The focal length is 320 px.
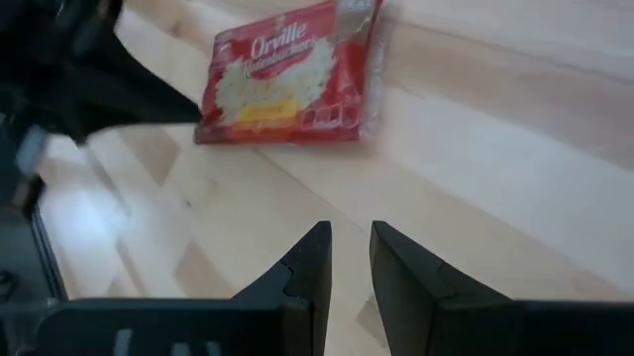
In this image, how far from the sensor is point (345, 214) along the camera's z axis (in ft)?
0.632

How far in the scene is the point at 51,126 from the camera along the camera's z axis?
0.191 m

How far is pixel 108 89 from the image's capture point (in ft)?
0.594

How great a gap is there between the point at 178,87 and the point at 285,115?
0.582 feet

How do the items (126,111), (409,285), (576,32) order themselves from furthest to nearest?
(126,111), (576,32), (409,285)

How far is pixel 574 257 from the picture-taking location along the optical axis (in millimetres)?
129

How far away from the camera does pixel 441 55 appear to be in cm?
17.8

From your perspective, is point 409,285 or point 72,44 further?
point 72,44

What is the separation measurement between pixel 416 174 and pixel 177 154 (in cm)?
23.4

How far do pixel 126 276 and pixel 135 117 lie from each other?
198mm

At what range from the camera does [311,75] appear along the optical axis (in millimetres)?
214

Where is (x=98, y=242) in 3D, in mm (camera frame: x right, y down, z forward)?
(-257, 73, 366)

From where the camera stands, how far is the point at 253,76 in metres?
0.247

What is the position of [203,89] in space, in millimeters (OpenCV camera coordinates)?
(-112, -86, 305)

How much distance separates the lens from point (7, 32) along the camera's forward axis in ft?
0.520

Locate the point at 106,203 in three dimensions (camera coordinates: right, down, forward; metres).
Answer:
(-0.253, 0.028, 0.375)

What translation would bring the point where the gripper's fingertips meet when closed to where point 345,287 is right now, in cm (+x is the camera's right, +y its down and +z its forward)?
(0.3, 4.3, 7.4)

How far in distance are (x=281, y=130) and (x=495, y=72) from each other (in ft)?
0.428

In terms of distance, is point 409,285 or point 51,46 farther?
point 51,46

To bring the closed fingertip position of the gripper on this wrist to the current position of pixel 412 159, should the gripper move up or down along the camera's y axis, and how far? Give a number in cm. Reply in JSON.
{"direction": "up", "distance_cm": 3.0}

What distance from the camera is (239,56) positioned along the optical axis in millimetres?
262

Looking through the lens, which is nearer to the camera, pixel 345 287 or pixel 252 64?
pixel 345 287

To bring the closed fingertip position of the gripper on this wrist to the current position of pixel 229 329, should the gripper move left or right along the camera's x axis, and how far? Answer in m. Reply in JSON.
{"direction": "left", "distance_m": 0.020}

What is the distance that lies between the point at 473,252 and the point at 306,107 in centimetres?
13.0

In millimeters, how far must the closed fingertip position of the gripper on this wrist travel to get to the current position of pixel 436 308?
49

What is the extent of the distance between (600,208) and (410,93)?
103 mm

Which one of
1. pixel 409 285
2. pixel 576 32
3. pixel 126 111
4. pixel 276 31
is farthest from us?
pixel 276 31
